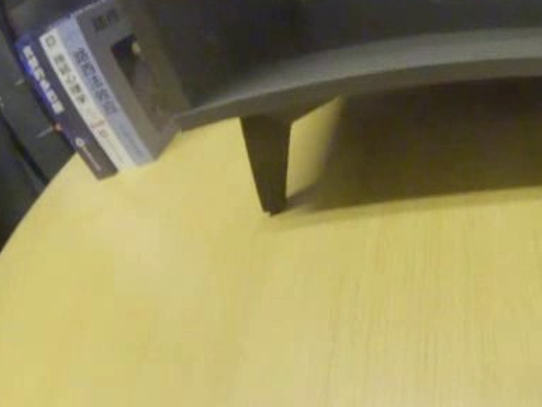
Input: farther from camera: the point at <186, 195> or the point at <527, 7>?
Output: point at <186, 195>
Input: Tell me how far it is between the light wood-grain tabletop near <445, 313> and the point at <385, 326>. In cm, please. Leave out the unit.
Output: 3.7
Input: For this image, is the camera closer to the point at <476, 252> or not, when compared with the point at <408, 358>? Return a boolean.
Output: false
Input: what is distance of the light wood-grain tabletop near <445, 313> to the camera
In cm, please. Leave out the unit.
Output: 24.1
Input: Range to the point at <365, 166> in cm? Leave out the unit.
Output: 38.2
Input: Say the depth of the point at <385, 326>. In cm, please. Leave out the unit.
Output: 25.2
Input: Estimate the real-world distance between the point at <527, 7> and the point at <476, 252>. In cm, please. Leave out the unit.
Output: 23.6
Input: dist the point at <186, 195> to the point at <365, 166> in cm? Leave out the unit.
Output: 18.7
